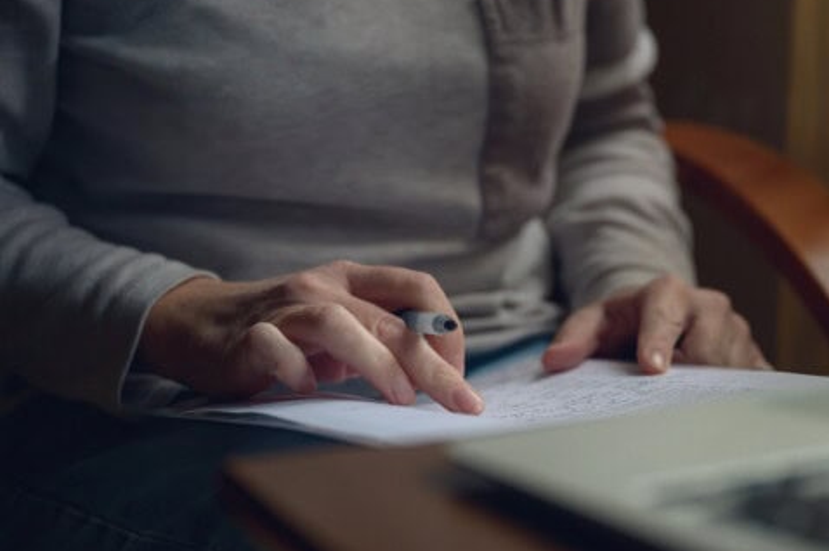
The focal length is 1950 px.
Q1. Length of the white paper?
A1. roughly 12.6 inches

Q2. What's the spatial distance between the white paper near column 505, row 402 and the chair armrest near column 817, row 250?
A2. roughly 14.4 inches

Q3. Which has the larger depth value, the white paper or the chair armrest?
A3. the chair armrest

